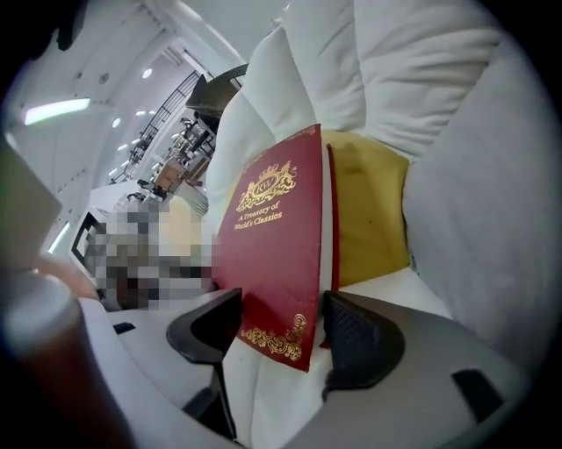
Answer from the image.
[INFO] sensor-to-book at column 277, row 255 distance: 10.3 centimeters
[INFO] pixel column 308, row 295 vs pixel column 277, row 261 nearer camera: Pixel column 308, row 295
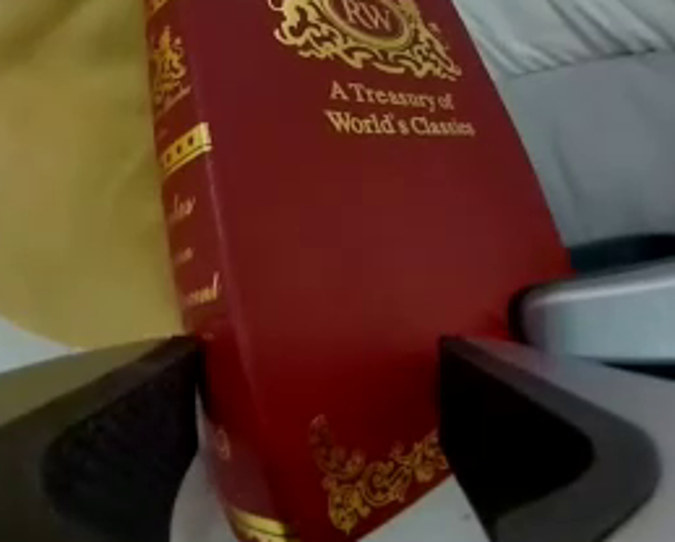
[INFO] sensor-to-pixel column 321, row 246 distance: 10.3 centimeters
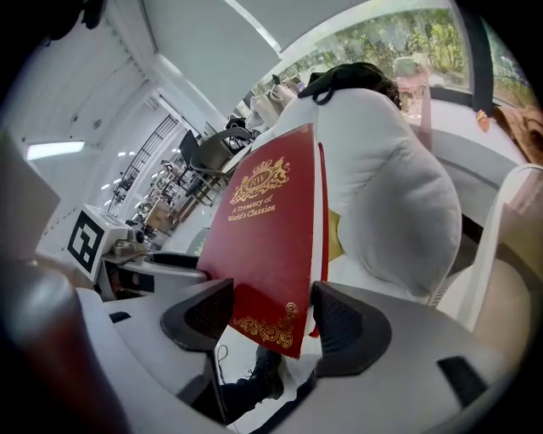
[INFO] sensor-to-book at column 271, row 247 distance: 10.1 centimeters
